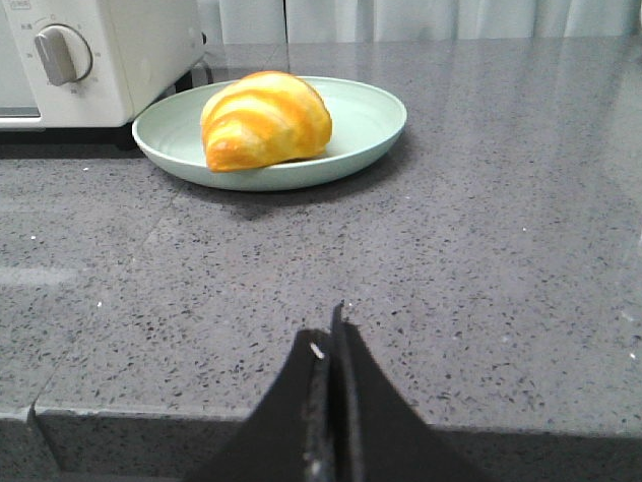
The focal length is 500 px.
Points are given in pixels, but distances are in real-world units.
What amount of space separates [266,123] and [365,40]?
1.586 feet

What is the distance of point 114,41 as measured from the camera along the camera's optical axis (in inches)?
12.98

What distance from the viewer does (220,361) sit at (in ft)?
0.658

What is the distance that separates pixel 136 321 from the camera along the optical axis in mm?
222

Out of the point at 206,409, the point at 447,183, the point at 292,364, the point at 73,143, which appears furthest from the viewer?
the point at 73,143

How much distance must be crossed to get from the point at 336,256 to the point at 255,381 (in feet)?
0.288

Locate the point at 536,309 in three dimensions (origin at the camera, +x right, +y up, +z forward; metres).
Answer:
(0.094, -0.030, 0.221)

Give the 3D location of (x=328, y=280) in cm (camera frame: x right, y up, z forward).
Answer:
(0.4, -1.9, 24.3)

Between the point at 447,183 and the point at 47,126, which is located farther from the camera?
the point at 47,126

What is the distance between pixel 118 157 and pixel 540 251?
29.9cm

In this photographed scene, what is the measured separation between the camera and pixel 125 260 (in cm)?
26.2

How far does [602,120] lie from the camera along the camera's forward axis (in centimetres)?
40.9

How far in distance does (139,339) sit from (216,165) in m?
0.099

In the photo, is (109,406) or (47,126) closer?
(109,406)

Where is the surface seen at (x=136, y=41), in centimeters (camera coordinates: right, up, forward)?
(-13.3, 14.4, 35.9)

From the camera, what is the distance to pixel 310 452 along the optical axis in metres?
0.069

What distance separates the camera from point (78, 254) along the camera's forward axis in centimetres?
26.9

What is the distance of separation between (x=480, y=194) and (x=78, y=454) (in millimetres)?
249

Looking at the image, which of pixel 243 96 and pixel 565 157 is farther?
pixel 565 157

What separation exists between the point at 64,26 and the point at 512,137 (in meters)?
0.323

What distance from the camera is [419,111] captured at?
447mm

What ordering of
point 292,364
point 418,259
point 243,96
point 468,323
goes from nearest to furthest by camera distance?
point 292,364
point 468,323
point 418,259
point 243,96

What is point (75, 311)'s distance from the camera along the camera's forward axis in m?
0.229
